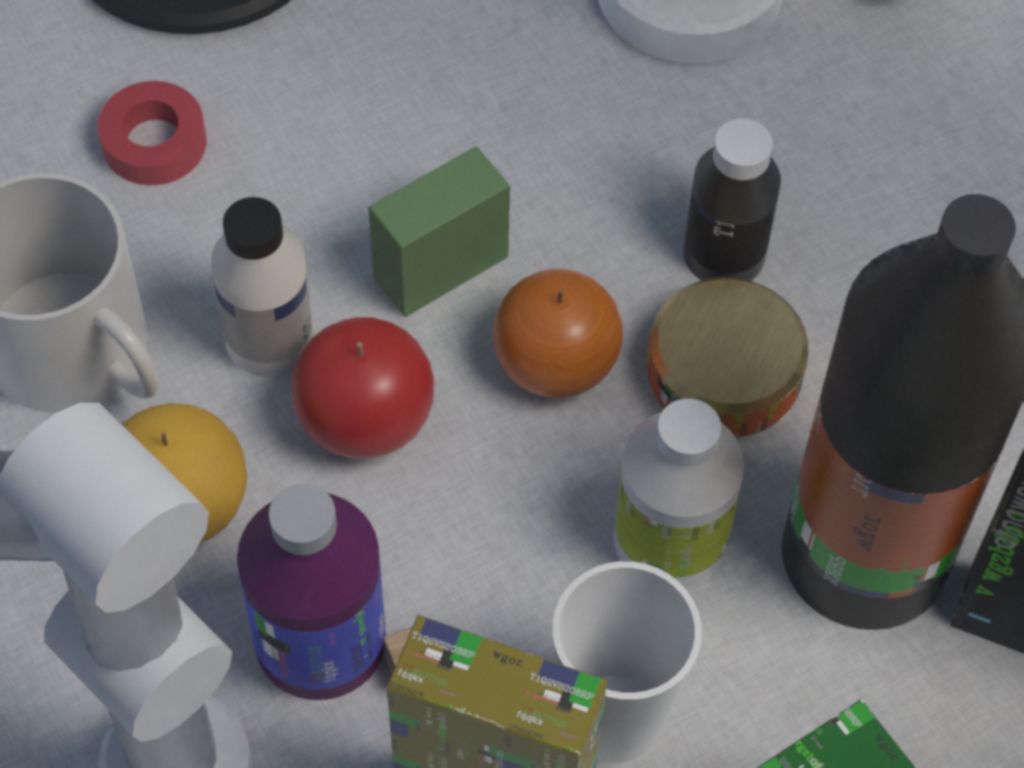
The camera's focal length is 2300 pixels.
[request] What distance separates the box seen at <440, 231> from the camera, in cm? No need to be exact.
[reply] 122 centimetres
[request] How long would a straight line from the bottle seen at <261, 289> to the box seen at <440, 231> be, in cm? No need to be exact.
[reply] 11 centimetres
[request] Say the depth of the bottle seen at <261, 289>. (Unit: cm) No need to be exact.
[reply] 118 centimetres
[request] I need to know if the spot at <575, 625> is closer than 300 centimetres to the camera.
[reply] yes
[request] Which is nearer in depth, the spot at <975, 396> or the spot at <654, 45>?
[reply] the spot at <975, 396>
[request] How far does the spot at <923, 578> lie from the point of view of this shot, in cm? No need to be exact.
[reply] 114 centimetres
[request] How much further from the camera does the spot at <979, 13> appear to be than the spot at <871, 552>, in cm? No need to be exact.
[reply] 28 centimetres
